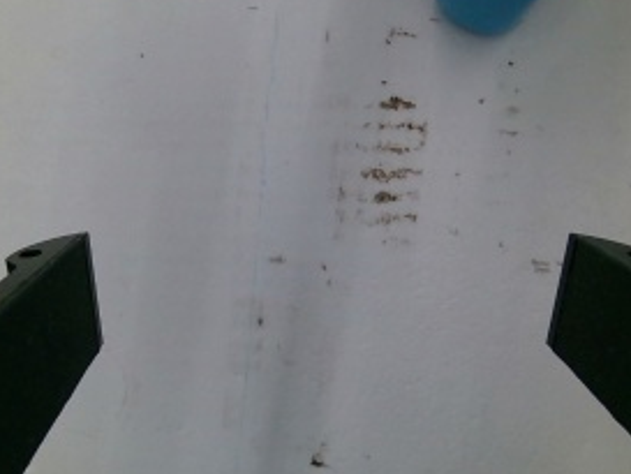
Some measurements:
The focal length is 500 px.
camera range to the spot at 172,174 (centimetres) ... 24.6
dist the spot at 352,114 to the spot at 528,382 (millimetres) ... 153
